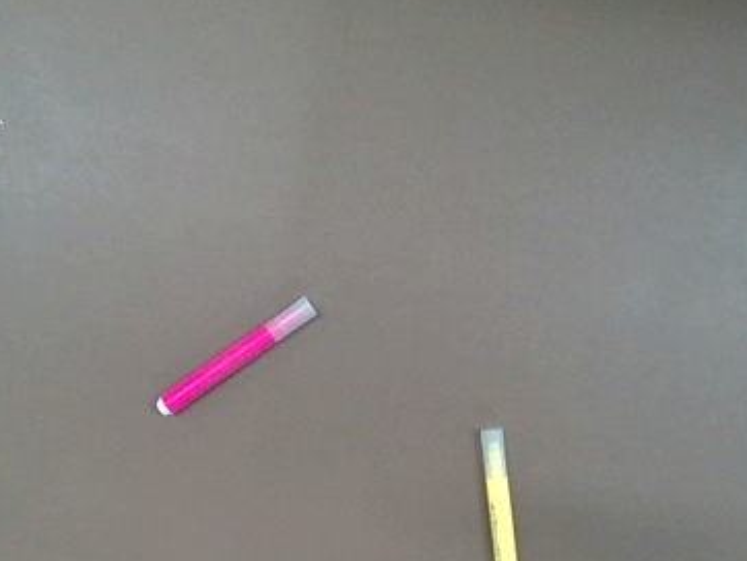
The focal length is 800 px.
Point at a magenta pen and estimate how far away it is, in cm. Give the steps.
Location: (300, 312)
Edges: (159, 411), (311, 305)
Size in the image = √((311 - 159)² + (411 - 305)²) = 185 px
Real size ≈ 13.5 cm
Depth = focal length · real size / size in the image = 800 · 13.5 / 185 = 58.4 cm
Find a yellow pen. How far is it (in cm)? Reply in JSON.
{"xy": [492, 436], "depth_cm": 58.2}
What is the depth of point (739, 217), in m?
0.56
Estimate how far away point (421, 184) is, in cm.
56.3
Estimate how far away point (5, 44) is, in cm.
56.1
